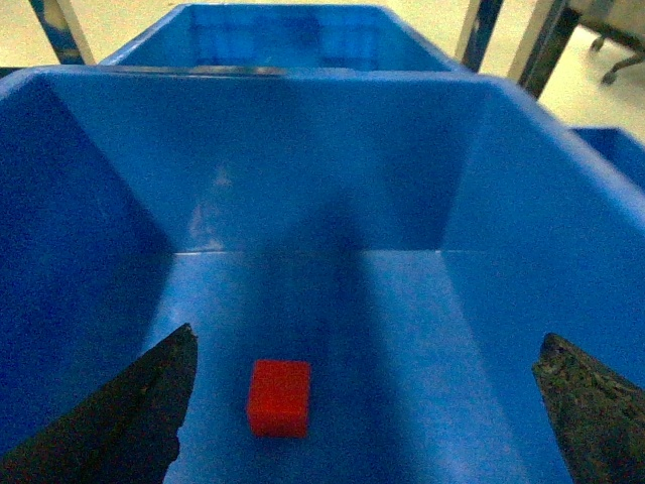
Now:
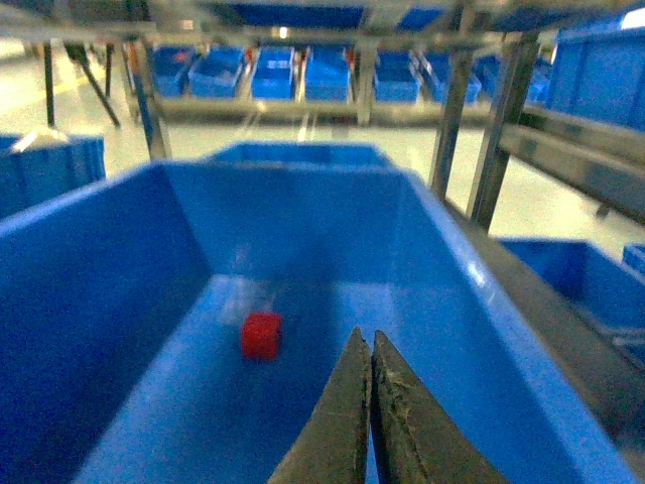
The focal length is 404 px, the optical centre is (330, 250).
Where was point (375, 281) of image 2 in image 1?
[422, 244]
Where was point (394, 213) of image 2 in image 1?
[467, 146]
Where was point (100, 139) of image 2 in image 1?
out of view
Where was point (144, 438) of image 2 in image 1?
out of view
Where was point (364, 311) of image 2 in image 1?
[418, 306]
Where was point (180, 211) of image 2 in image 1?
[99, 156]
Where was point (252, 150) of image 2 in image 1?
[206, 16]
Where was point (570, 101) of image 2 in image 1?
out of view
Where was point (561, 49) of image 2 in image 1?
out of view
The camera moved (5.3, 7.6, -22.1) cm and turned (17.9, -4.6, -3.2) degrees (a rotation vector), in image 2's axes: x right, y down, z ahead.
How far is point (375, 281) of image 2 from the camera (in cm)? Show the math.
In image 1: (422, 244)
Lens distortion: small
Corrected for the turn = (422, 244) rotated by (-17.9, 4.6, 3.2) degrees = (459, 382)
Parallax in y = 382 − 281 = 101 px
Pixels from centre = 382 − 250 = 132 px
Depth = (focal length × move down − pixels from centre × move ahead) / parallax = (404 × 7.6 − 132 × (-22.1)) / 101 = (3070.4 − (-2917.2)) / 101 = 5987.6 / 101 = 59.3 cm
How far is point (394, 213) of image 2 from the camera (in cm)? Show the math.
In image 1: (467, 146)
Lens distortion: small
Corrected for the turn = (467, 146) rotated by (-17.9, 4.6, 3.2) degrees = (502, 282)
Parallax in x = 502 − 394 = 108 px
Pixels from centre = 502 − 330 = 172 px
Depth = (focal length × move right − pixels from centre × move ahead) / parallax = (404 × 5.3 − 172 × (-22.1)) / 108 = (2141.2 − (-3801.2)) / 108 = 5942.4 / 108 = 55.0 cm
